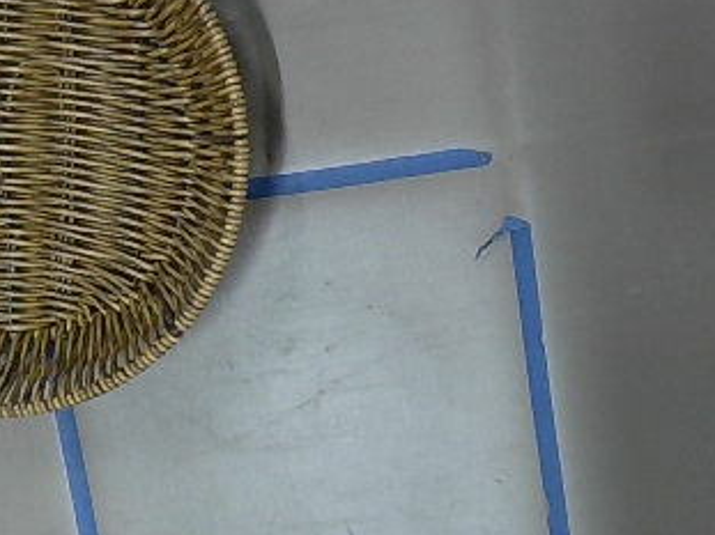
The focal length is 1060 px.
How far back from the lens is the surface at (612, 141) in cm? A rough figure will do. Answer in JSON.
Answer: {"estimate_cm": 49}
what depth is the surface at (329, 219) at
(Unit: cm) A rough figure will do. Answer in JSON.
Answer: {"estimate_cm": 51}
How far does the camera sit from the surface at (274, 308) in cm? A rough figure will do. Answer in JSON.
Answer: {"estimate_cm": 52}
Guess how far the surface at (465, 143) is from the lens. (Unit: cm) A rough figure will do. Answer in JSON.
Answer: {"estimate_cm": 50}
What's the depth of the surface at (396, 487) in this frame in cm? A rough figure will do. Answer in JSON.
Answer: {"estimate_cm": 52}
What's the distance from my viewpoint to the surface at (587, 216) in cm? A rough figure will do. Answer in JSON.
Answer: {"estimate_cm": 49}
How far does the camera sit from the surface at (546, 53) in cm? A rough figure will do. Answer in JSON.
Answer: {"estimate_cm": 49}
